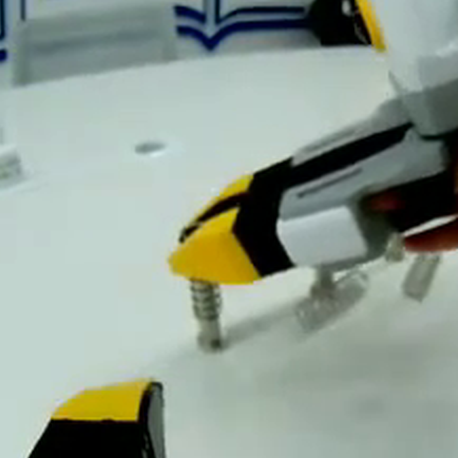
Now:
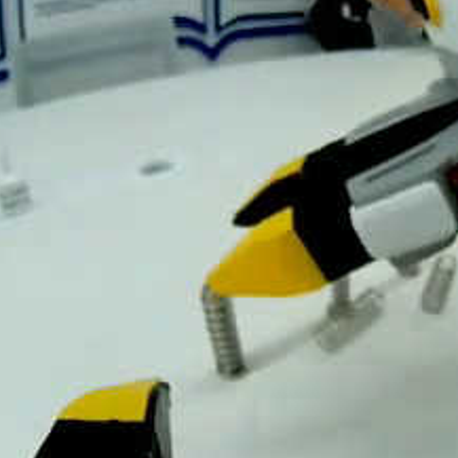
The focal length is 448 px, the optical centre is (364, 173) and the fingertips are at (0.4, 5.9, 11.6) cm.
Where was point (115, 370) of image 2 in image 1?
[99, 343]
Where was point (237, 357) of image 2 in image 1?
[217, 332]
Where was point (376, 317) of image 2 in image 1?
[359, 299]
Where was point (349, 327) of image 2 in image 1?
[332, 307]
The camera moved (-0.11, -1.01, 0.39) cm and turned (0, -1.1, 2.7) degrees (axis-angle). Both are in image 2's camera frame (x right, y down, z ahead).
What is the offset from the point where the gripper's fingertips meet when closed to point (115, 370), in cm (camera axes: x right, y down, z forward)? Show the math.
In image 1: (99, 343)
Lens distortion: too large to triangulate
Estimated depth ≈ 20.9 cm
Right of the camera ≈ -14.3 cm
Down from the camera ≈ 11.3 cm
From the fingertips = (right, down, depth) - fingertips = (-14.3, 11.3, 20.9) - (0.4, 5.9, 11.6) = (-14.7, 5.4, 9.3) cm
Between the fingers? no
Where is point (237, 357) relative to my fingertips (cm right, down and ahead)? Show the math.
In image 1: (217, 332)
Lens distortion: too large to triangulate
Estimated depth ≈ 21.6 cm
Right of the camera ≈ -6.7 cm
Down from the camera ≈ 9.8 cm
From the fingertips = (right, down, depth) - fingertips = (-6.7, 9.8, 21.6) - (0.4, 5.9, 11.6) = (-7.1, 3.9, 10.0) cm
Between the fingers? no
